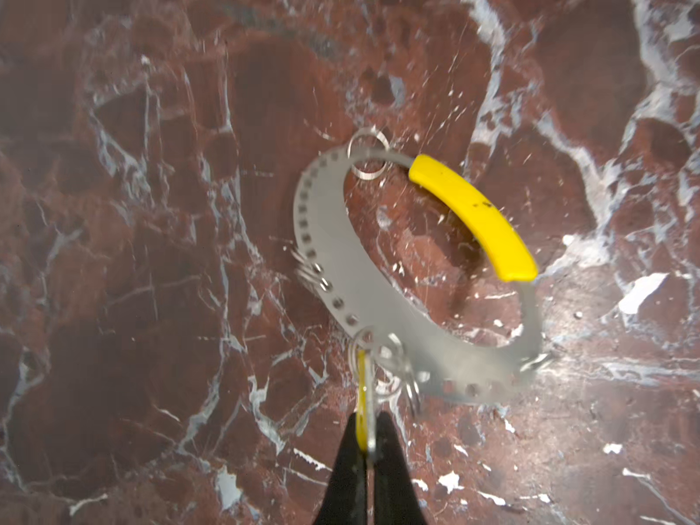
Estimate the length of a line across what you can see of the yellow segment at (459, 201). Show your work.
Real span ≈ 8.4 cm
Edges: (418, 155), (531, 280)
Span in pixels = √((531 - 418)² + (280 - 155)²) = 169 px
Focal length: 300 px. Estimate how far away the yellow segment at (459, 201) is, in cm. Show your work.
Depth = focal length × real span / span in pixels = 300 × 8.4 / 169 = 14.9 cm
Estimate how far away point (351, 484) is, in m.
0.065
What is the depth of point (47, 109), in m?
0.198
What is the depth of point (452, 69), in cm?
16.7
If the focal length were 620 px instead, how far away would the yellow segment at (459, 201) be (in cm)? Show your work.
Depth = focal length × real span / span in pixels = 620 × 8.4 / 169 = 30.8 cm
